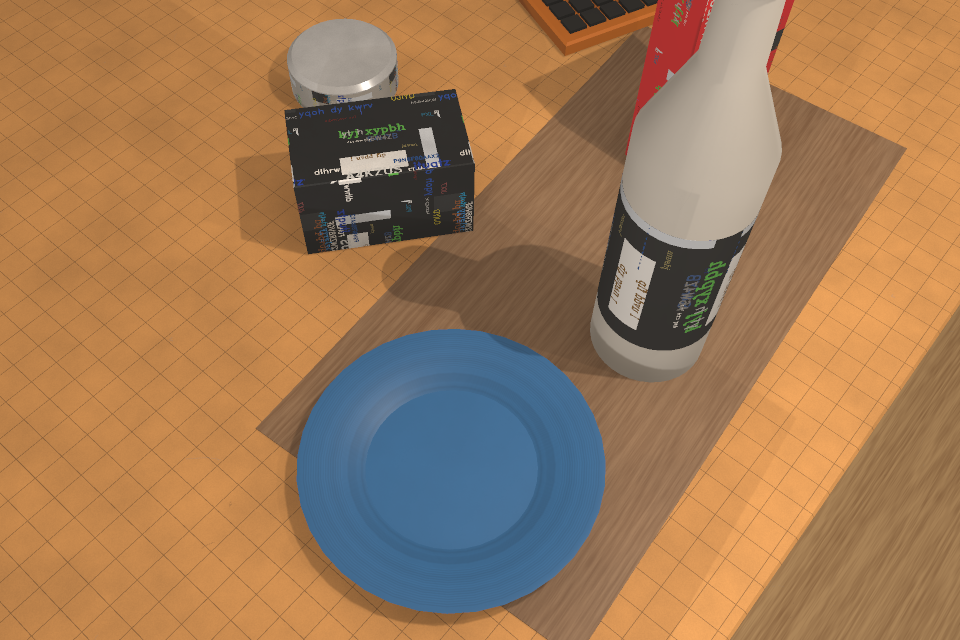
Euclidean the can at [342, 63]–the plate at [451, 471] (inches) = 13.3
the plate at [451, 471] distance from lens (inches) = 22.9
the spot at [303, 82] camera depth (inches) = 28.4
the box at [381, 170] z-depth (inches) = 24.5
